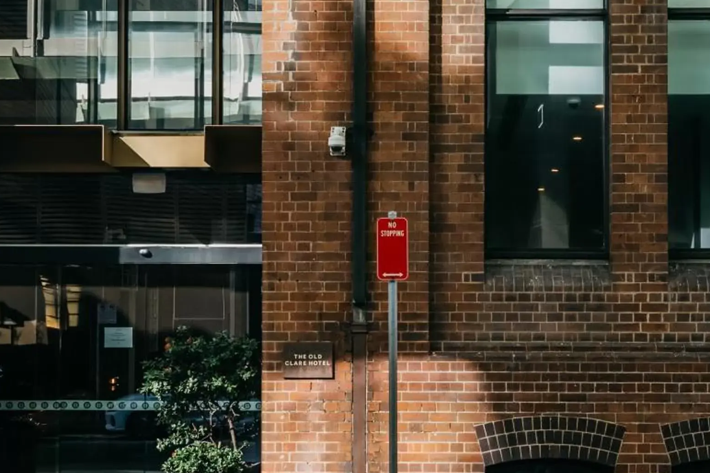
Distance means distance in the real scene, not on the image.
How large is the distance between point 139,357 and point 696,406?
6375 mm

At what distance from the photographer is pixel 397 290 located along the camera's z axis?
43.8 feet

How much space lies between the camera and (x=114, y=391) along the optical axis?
55.9 ft

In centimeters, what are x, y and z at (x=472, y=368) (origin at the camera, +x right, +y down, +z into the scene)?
(106, 120, 1390)

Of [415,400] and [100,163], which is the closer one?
[415,400]

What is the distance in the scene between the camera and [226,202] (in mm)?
17169

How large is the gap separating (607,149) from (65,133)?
19.3ft

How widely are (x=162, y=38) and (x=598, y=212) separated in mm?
5488

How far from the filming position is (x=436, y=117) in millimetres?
14087

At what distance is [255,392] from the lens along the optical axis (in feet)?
51.2

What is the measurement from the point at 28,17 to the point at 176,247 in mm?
3089

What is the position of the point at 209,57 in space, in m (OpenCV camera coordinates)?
(-1.63, -2.01, 16.90)

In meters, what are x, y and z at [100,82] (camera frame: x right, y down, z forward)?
(-2.85, -1.72, 16.77)

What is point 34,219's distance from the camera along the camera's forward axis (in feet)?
56.3

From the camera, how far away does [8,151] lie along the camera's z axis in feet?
54.3

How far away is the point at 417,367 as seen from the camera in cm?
1390

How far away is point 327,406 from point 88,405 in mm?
4228

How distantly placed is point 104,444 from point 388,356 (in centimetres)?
516

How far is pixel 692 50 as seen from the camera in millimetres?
14477

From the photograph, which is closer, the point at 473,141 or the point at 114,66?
the point at 473,141
